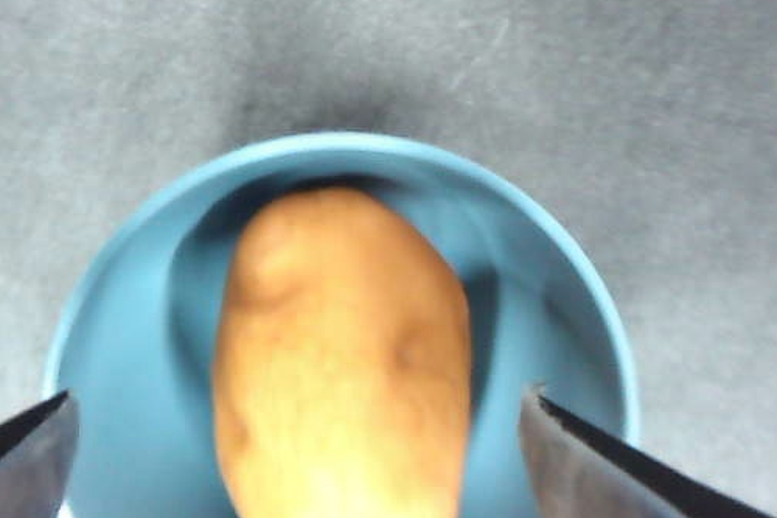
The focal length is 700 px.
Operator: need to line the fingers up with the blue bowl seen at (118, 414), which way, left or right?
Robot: left
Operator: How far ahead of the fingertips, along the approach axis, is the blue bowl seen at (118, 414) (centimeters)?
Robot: 2.5
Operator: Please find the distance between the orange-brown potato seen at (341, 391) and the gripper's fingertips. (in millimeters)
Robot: 7
